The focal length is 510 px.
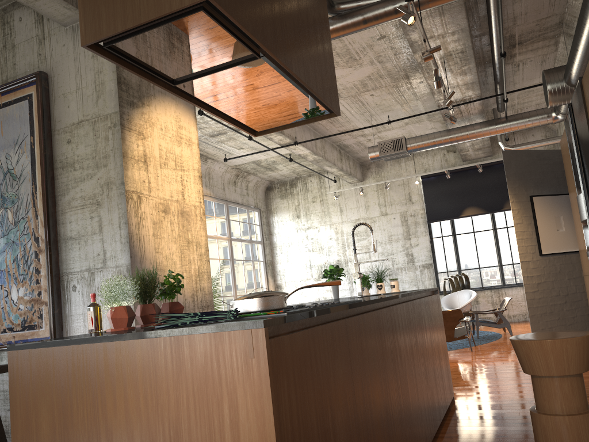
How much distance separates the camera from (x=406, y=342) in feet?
12.3

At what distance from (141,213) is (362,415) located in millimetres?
3793

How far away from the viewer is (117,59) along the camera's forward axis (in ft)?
7.91

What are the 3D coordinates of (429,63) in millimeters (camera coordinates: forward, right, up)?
(7857, 2088, 2687)

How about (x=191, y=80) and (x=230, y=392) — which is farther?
(x=191, y=80)

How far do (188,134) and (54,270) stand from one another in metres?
2.38

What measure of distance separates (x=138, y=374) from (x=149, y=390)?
0.24ft

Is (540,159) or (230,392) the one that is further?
(540,159)

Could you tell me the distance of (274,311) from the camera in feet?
7.57

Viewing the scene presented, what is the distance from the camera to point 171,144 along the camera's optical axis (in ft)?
20.6

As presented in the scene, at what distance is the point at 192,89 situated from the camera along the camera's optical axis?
2826 millimetres

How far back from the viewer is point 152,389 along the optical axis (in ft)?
6.18

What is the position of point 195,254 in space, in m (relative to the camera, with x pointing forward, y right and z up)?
(6.39, -1.24, -0.22)

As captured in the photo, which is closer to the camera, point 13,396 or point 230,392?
point 230,392

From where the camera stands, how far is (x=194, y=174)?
6629 millimetres

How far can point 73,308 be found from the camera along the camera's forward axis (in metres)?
5.54

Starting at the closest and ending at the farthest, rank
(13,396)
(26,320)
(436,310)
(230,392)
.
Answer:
1. (230,392)
2. (13,396)
3. (436,310)
4. (26,320)

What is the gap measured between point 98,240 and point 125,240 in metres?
0.37

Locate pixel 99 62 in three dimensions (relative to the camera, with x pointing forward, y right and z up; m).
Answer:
(5.63, -2.16, 1.93)

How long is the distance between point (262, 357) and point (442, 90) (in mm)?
5966

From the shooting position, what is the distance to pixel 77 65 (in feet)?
18.9

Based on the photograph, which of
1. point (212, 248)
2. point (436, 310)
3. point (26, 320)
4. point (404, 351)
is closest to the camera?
point (404, 351)

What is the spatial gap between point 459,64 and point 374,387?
666 centimetres
